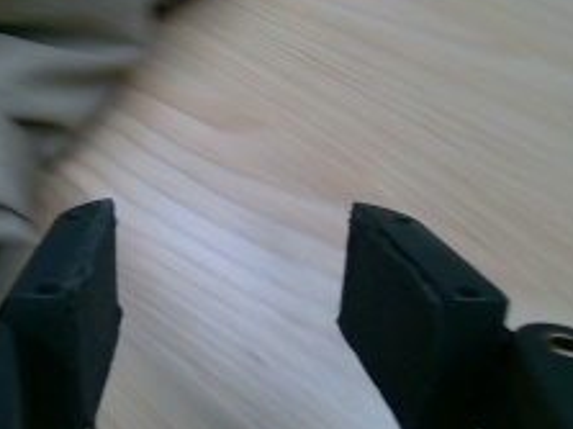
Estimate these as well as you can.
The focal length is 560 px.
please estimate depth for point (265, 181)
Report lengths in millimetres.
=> 226
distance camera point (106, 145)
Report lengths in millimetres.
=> 237
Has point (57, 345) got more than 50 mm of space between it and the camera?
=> yes
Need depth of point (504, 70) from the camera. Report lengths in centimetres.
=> 25.1
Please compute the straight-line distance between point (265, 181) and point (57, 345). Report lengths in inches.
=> 6.2
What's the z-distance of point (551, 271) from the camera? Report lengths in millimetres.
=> 202
